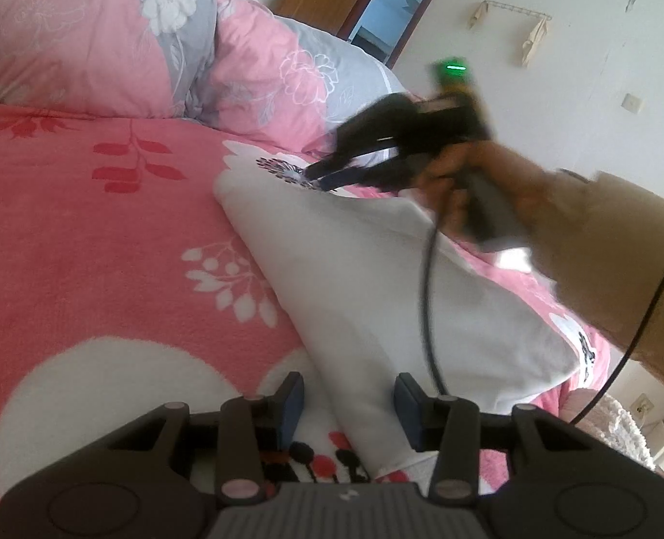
Which is nearer in depth, the surface at 401,378 or the surface at 387,324?

the surface at 401,378

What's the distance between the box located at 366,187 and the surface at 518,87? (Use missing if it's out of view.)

missing

Give me the depth of the pink flowered bed located at 79,240. (Use missing if it's out of view.)

roughly 170 mm

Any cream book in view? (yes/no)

no

